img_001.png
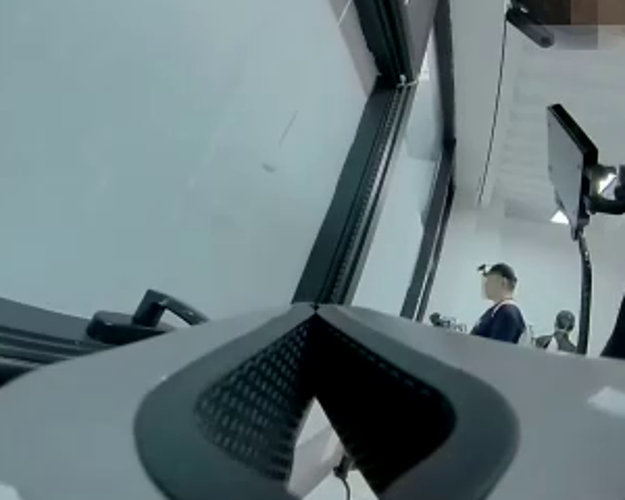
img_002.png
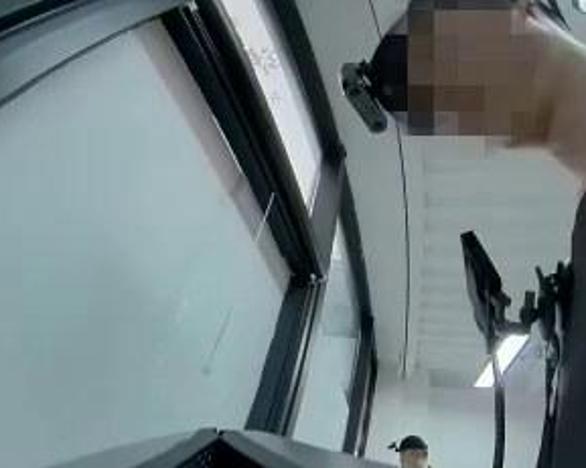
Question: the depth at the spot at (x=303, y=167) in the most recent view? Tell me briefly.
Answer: Maybe 148.0 centimeters.

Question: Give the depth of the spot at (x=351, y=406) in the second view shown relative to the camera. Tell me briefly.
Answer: 271.8 centimeters from the camera.

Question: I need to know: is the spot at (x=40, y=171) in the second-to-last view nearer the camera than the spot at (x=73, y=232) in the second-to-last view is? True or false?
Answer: true

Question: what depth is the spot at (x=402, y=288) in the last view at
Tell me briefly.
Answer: 265.0 centimeters from the camera.

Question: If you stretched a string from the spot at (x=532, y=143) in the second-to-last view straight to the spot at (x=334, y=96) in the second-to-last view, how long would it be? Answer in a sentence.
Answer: My estimate is 277.6 centimeters.

